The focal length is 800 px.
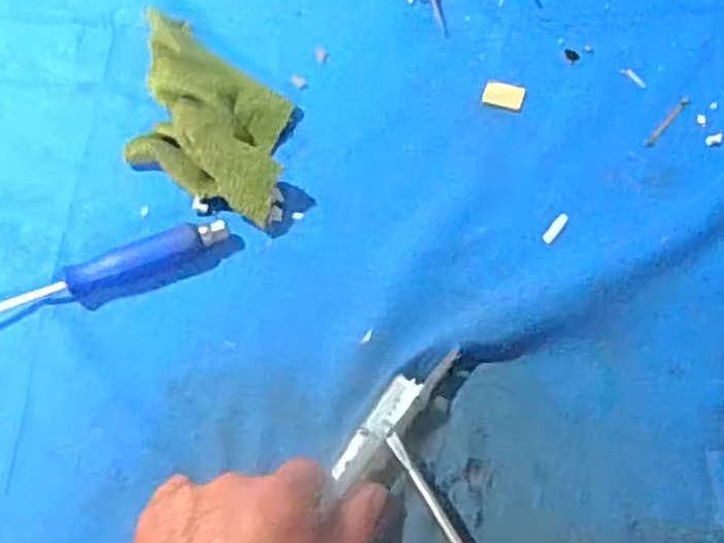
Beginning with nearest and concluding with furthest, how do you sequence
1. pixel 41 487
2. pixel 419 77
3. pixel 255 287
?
pixel 41 487 < pixel 255 287 < pixel 419 77

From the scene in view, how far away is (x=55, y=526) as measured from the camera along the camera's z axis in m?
0.41

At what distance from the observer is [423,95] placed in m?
0.53

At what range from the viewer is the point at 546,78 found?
0.52 metres

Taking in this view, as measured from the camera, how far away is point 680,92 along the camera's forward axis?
0.51 m

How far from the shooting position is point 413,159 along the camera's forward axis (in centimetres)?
49.9

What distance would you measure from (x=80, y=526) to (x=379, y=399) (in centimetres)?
15.7

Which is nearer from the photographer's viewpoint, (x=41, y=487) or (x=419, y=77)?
(x=41, y=487)

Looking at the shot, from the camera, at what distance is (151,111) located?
0.53 metres

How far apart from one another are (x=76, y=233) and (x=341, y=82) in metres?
0.19

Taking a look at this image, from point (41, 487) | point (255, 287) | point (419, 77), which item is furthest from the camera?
point (419, 77)

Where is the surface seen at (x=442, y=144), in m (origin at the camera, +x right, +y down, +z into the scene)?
(0.052, -0.080, 0.505)

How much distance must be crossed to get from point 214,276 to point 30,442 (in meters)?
0.13

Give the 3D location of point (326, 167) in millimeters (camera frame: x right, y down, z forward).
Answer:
(-20, -64, 497)

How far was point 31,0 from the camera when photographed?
0.58 meters

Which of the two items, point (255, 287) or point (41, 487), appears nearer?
point (41, 487)

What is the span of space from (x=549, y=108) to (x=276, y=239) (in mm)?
195

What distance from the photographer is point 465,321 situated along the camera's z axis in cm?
43.4

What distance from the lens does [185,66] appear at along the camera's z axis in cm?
52.0

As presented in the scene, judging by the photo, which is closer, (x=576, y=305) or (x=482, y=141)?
(x=576, y=305)

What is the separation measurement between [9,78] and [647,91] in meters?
0.41

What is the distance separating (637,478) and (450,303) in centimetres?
13.4

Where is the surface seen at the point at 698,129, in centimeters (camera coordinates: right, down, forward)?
(21.4, -9.0, 49.2)
